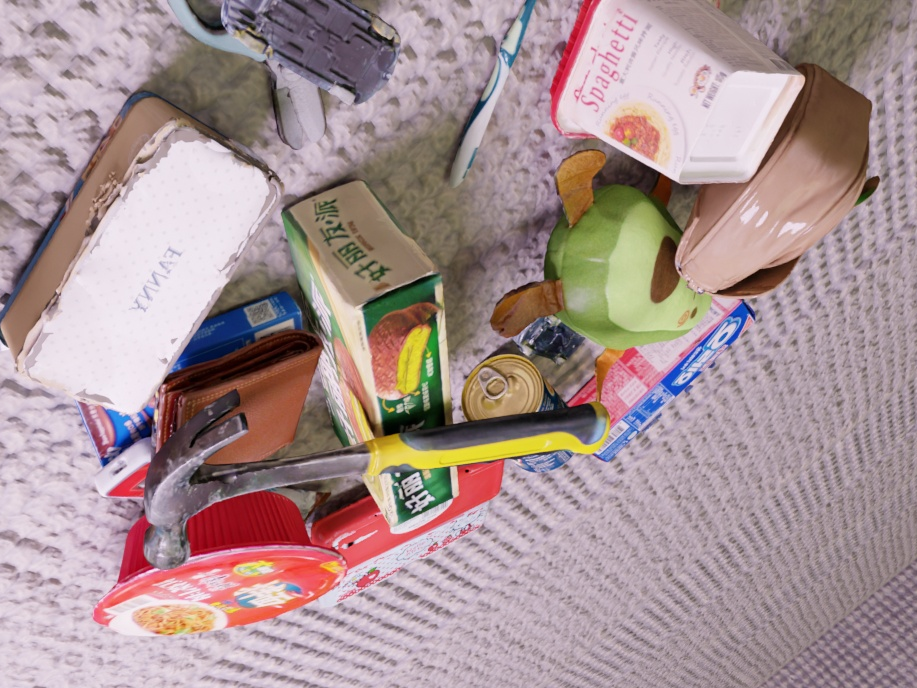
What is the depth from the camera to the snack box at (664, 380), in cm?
90.6
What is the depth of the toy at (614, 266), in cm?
73.6
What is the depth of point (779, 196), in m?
0.647
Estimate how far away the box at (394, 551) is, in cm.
88.9
